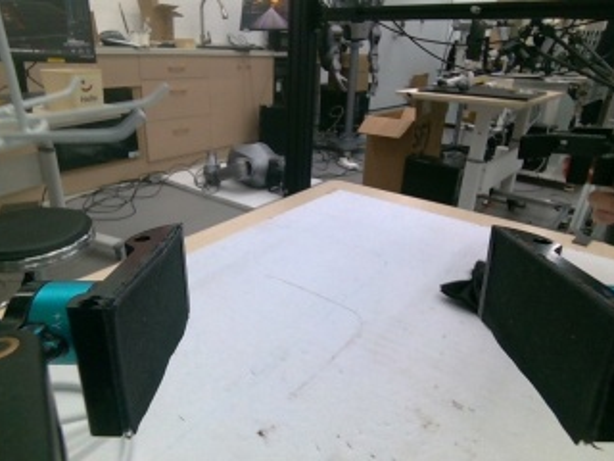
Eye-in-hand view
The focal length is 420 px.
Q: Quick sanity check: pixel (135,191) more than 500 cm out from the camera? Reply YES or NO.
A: NO
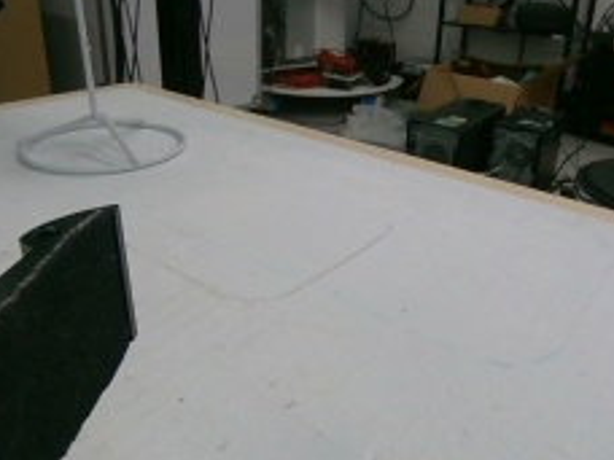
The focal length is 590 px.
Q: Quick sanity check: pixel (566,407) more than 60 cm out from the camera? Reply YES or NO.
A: NO
